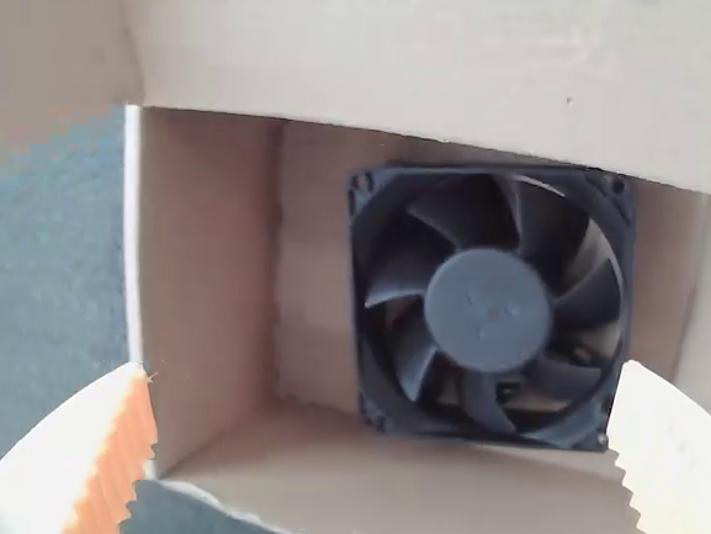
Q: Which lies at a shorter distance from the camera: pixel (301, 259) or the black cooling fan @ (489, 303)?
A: the black cooling fan @ (489, 303)
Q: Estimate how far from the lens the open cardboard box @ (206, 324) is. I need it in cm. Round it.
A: 23 centimeters
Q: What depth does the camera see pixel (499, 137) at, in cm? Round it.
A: 14 centimeters
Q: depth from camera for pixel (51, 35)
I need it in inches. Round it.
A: 6 inches
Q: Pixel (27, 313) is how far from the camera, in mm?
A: 346 millimeters
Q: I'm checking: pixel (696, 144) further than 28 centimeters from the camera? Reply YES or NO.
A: NO
